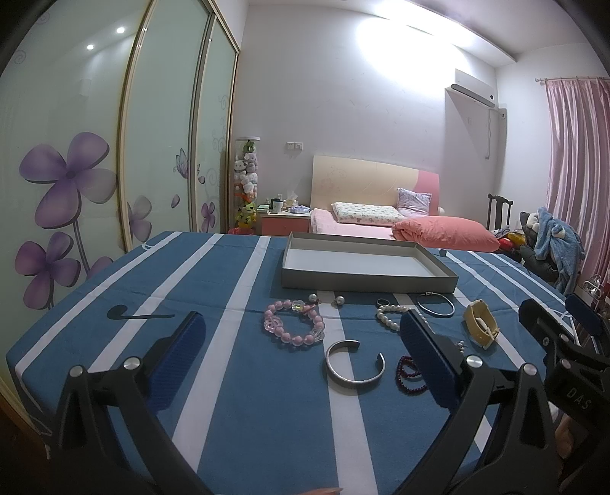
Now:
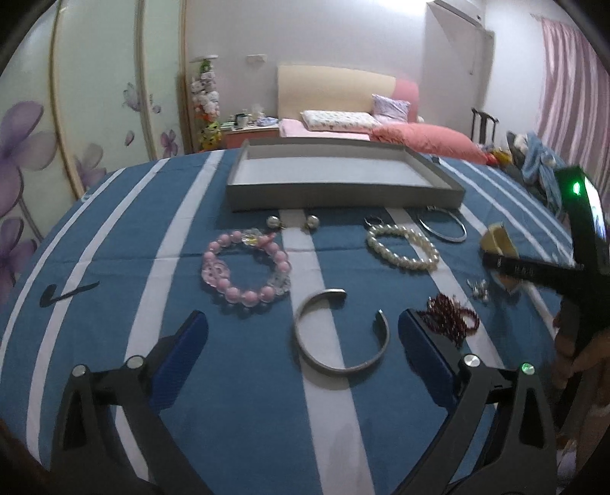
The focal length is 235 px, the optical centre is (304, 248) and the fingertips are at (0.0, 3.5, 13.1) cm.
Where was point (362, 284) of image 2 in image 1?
[370, 340]
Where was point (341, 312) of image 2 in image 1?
[355, 354]
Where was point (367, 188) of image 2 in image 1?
[381, 279]
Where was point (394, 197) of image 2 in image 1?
[401, 285]
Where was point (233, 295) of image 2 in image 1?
[287, 338]
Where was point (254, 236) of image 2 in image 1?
[300, 305]
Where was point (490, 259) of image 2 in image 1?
[469, 327]
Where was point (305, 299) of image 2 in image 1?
[333, 344]
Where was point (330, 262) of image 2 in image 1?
[350, 326]
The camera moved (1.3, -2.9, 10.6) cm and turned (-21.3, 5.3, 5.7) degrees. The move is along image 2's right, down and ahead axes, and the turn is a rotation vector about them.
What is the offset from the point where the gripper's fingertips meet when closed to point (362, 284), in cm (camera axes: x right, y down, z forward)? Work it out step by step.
Match in image 1: (370, 340)
Lens distortion: too large to triangulate
Depth ≈ 18.8 cm
Right of the camera ≈ 4.8 cm
Down from the camera ≈ 3.0 cm
Offset = (right, down, depth) - fingertips = (4.8, 3.0, 18.8) - (0.0, 3.5, 13.1) = (4.8, -0.5, 5.7) cm
If I closed now, would that point be between the fingertips? no
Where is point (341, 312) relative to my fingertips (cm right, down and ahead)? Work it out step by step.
Match in image 1: (355, 354)
Lens distortion: too large to triangulate
Depth ≈ 16.8 cm
Right of the camera ≈ 2.7 cm
Down from the camera ≈ 4.8 cm
Offset = (right, down, depth) - fingertips = (2.7, 4.8, 16.8) - (0.0, 3.5, 13.1) = (2.7, 1.3, 3.7) cm
If I closed now, would that point be between the fingertips? no
